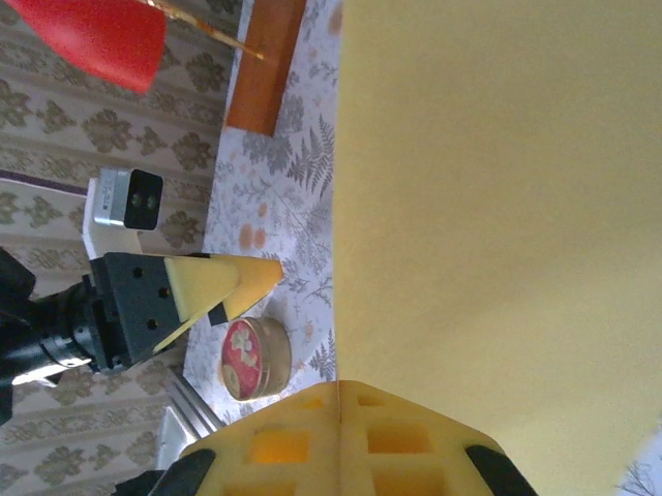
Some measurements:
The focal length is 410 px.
point (129, 308) camera depth - 8.2 inches
viewer distance to point (590, 40) - 9.3 inches
range point (240, 178) to point (61, 181) - 10.7 inches
